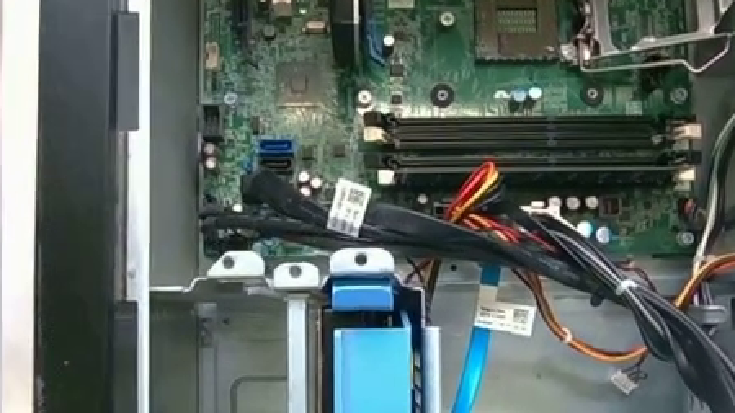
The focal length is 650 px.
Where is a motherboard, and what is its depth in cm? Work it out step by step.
Pixel: (396, 20)
Edge pixels: (203, 66), (685, 66)
Apparent span = 685 - 203 = 482 px
Real span: about 24.1 cm
Distance = focal length * real span / apparent span = 650 * 24.1 / 482 = 32.5 cm
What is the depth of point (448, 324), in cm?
33.2
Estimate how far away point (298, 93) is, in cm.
32.4
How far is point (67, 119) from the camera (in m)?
0.16
